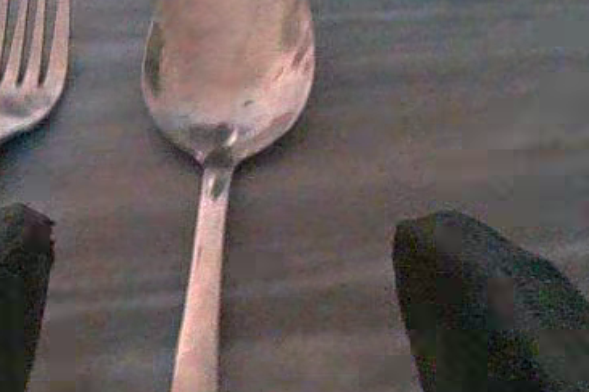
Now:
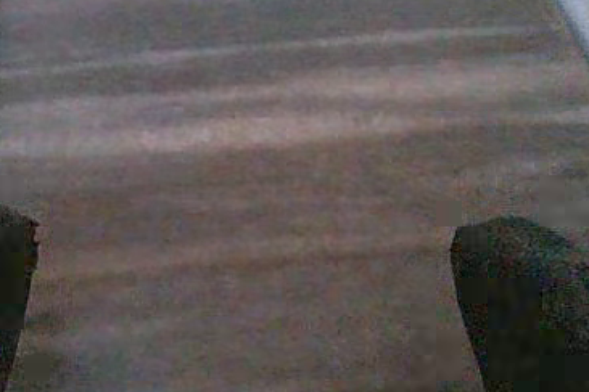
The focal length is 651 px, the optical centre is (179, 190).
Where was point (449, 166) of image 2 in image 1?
out of view
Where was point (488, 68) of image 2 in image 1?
out of view
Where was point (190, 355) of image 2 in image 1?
out of view
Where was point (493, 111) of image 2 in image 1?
out of view
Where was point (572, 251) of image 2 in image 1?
on the gripper
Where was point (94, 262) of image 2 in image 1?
out of view
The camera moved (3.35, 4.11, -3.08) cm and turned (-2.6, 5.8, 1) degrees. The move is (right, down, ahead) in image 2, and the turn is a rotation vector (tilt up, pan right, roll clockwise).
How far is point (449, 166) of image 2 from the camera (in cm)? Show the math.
Same point in image 1: out of view, so can't triangulate
Depth by eye ≈ 13.2 cm
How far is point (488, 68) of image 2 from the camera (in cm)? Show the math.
Same point in image 1: out of view, so can't triangulate
Depth by eye ≈ 15.2 cm
